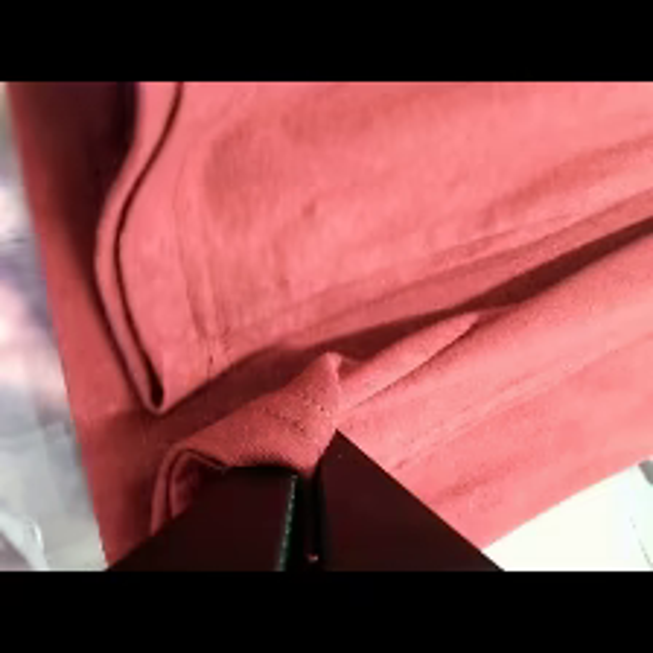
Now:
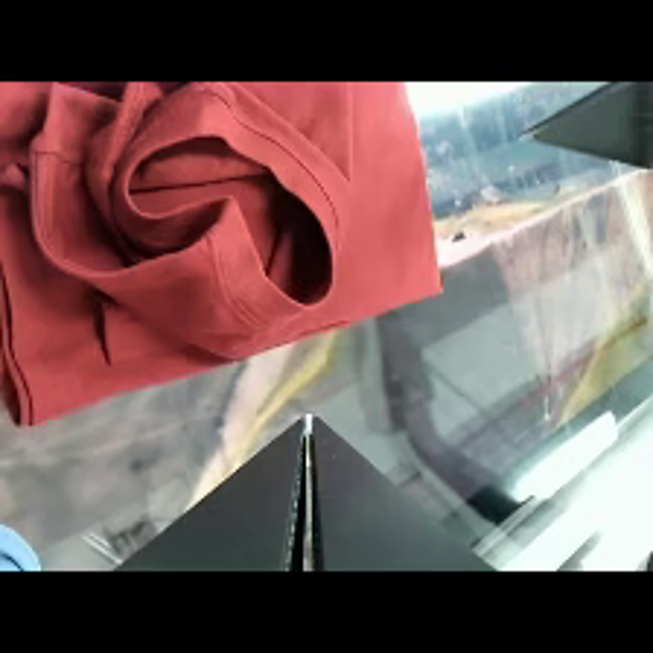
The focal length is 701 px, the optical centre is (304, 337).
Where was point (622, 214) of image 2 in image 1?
out of view
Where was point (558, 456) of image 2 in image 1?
out of view
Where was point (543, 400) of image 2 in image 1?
out of view
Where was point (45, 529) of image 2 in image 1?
out of view
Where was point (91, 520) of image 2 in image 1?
out of view
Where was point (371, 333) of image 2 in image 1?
out of view
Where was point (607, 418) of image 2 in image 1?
out of view
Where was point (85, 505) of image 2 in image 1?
out of view
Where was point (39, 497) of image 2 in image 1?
out of view
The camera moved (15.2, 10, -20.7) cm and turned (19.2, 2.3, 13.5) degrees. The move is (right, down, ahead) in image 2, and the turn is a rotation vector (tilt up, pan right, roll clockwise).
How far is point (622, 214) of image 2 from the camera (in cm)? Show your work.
In image 1: out of view, so can't triangulate
Estimated depth ≈ 72.2 cm
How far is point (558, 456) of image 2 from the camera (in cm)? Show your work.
In image 1: out of view, so can't triangulate
Estimated depth ≈ 67.3 cm
